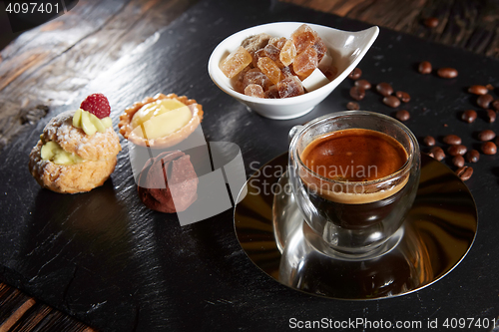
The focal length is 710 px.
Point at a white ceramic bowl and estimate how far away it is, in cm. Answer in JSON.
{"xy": [299, 104], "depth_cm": 46.7}
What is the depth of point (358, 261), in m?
0.401
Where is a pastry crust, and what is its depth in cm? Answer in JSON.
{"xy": [69, 172], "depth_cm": 45.2}
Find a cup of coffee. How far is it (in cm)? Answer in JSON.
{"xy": [354, 178], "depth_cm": 38.6}
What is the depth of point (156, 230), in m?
0.441
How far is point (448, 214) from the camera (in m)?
0.413
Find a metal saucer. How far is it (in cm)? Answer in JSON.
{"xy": [373, 274], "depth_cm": 39.4}
